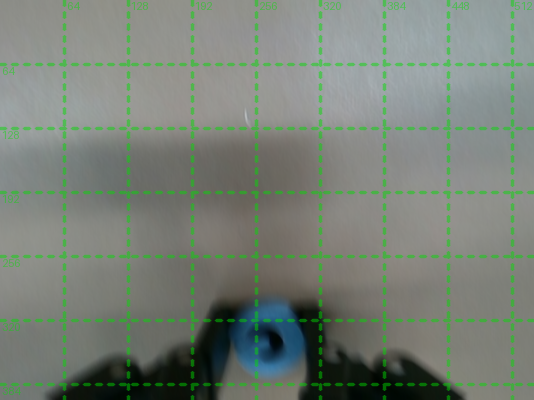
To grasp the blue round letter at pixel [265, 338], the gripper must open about 2.9 cm.
